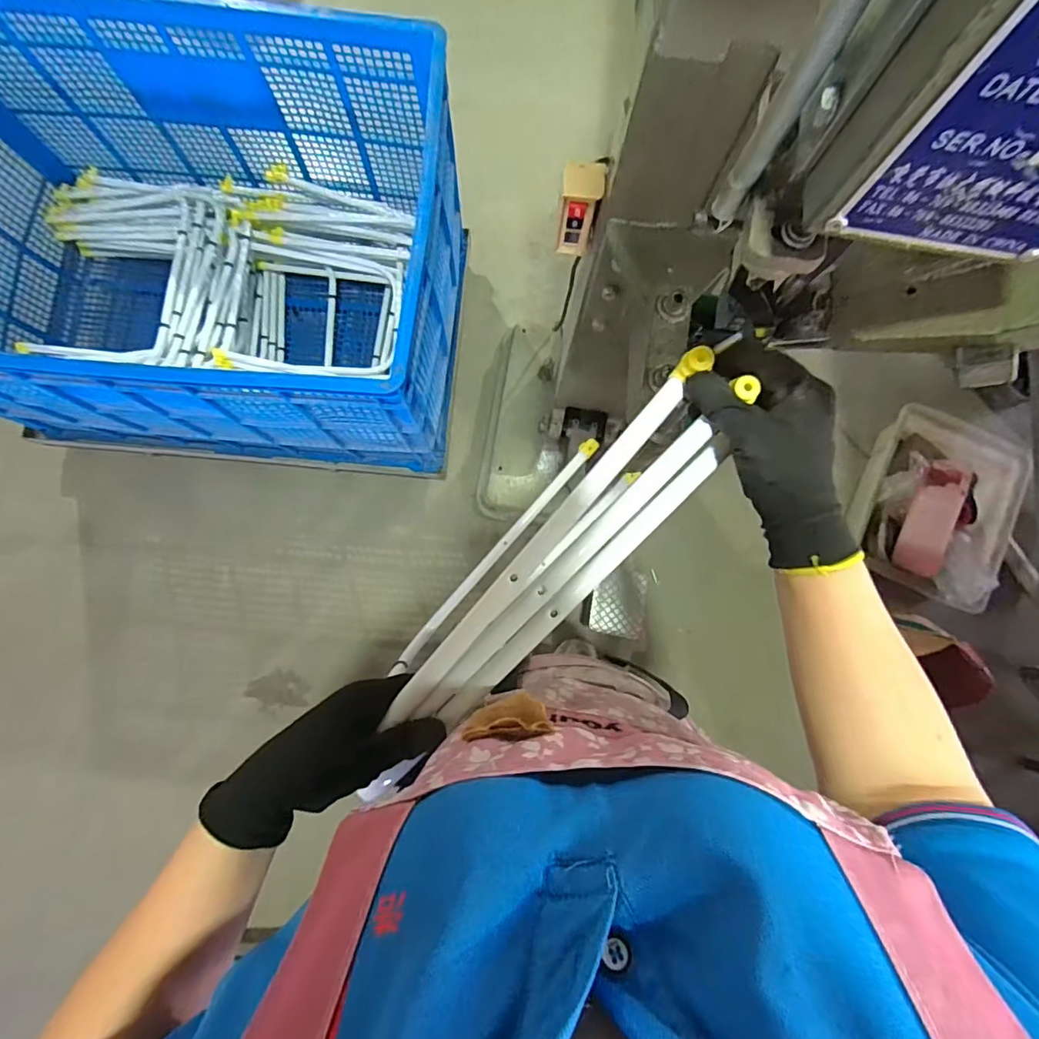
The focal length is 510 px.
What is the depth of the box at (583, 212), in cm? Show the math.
Edges: (588, 162), (574, 256)
Physical span ≈ 11.5 cm
Span in pixels = √((588 − 574)² + (256 − 162)²) = 95 px
Distance = focal length × physical span ÷ span in pixels = 510 × 11.5 ÷ 95 = 61.7 cm
